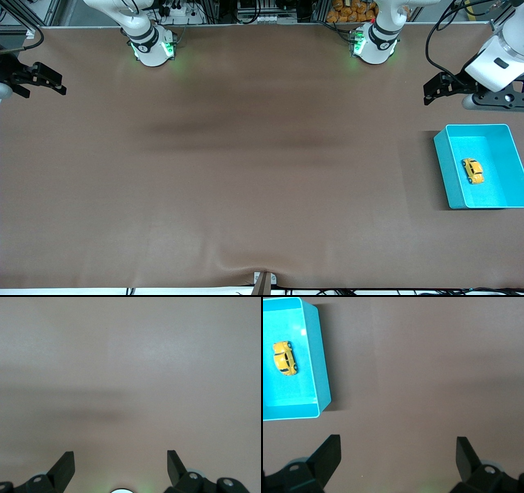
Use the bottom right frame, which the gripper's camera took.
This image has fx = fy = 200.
The yellow beetle car at pixel column 285, row 358 — how long is it? About 10.1cm.
camera to the yellow beetle car at pixel column 285, row 358 distance pls About 58.1cm.
What's the as-the-crow-flies distance from the yellow beetle car at pixel column 285, row 358 to the teal bin at pixel column 318, row 361? About 11.1cm.
